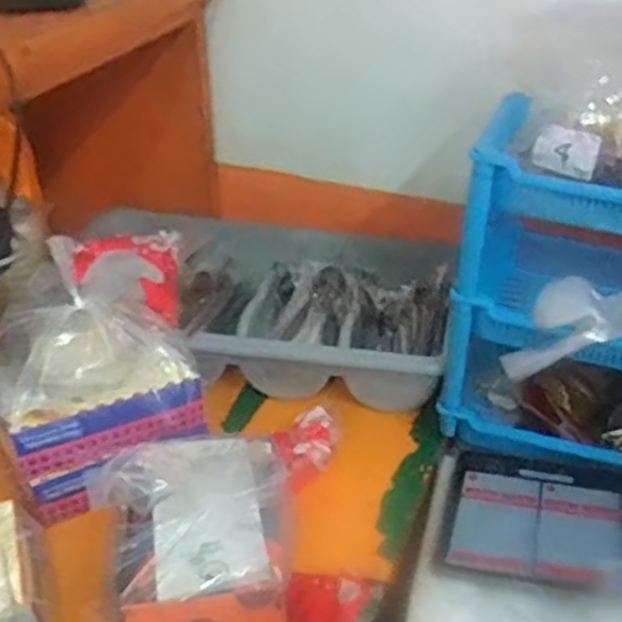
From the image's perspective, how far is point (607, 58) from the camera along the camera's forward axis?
0.789 meters

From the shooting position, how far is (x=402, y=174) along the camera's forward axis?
3.541 feet

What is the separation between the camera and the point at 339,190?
3.467 feet

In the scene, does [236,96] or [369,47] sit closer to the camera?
[369,47]

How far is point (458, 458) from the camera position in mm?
782

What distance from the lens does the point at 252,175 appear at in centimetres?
107.0

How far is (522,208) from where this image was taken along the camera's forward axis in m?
0.684

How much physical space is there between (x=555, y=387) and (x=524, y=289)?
18.0cm

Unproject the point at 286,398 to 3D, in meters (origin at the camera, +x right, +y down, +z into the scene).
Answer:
(-0.027, 0.097, 0.892)

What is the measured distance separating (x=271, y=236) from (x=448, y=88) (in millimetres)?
283

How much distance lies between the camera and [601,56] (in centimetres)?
79.2

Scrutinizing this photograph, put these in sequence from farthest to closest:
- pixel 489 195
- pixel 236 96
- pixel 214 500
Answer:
pixel 236 96, pixel 489 195, pixel 214 500

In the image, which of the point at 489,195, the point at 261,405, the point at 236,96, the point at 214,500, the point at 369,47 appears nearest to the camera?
the point at 214,500

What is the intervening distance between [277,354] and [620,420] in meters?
0.373

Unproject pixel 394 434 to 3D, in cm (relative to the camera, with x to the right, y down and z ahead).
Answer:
(8.9, 13.2, 84.5)

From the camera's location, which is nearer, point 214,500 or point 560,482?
point 214,500

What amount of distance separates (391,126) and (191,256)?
0.989 feet

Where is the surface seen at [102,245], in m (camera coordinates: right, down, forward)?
(-0.243, -0.074, 0.987)

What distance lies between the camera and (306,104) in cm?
107.5

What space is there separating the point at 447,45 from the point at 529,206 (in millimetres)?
320

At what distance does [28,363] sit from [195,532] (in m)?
0.260

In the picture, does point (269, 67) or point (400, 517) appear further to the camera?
point (269, 67)

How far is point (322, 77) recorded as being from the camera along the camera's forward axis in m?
1.044
